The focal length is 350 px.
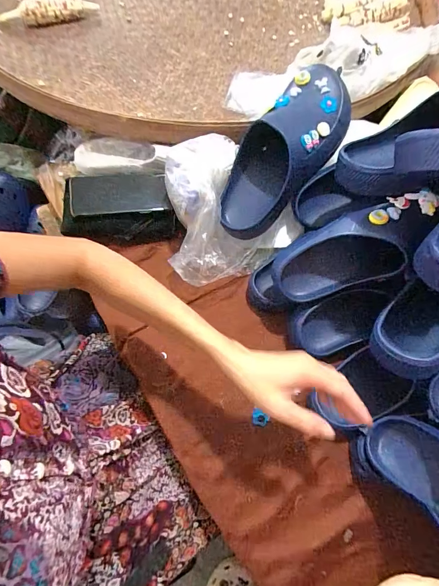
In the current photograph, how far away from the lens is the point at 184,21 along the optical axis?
0.89 metres

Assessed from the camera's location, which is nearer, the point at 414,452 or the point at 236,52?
the point at 414,452

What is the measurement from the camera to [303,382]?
14.19 inches

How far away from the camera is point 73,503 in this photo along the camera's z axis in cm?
34.7

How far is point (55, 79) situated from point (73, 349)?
1.926ft

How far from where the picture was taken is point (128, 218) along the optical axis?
60.2 centimetres

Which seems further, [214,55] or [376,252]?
[214,55]

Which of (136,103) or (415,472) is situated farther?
(136,103)

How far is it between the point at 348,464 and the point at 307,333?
19.4cm

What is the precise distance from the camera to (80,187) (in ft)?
1.93

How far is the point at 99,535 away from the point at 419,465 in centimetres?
41.0

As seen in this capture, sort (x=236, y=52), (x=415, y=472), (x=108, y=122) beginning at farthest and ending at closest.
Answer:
(x=236, y=52)
(x=108, y=122)
(x=415, y=472)

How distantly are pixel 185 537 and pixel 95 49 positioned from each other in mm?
1010

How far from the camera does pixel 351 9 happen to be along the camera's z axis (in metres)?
0.87

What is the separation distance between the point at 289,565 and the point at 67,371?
42.8 cm

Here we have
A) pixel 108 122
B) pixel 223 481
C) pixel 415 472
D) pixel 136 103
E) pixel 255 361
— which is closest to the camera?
pixel 255 361

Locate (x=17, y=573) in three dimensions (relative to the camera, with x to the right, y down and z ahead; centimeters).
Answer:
(-13.7, 19.0, 24.3)

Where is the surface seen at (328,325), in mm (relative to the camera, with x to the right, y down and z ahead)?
(172, 51, 552)

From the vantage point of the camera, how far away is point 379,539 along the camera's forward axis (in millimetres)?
480

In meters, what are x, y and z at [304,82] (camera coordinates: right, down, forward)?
(0.139, -0.343, 0.556)

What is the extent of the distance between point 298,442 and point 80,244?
0.41m

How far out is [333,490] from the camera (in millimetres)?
493

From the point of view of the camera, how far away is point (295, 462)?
0.51 metres
